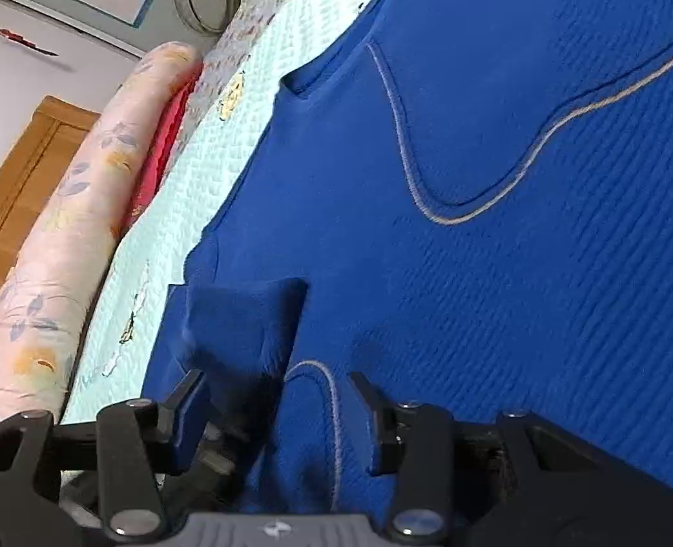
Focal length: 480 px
For this image, determine the depth of point column 642, row 50.
(a) 0.037 meters
(b) 0.106 meters
(c) 0.062 meters
=> (b) 0.106 meters
Depth ordering question: point column 474, row 228 in front of the floral pillow at column 64, row 244 relative to the camera?
(a) No
(b) Yes
=> (b) Yes
checking depth order, point column 48, row 147 or point column 63, row 196 nearer the camera?
(a) point column 48, row 147
(b) point column 63, row 196
=> (b) point column 63, row 196
What's the length of the vector from the floral pillow at column 64, row 244 to point column 63, row 196?
(a) 0.359 meters
(b) 0.169 meters
=> (b) 0.169 meters
Distance of point column 671, row 407 relative to point column 642, row 50?
(a) 0.095 meters
(b) 0.162 meters
=> (a) 0.095 meters
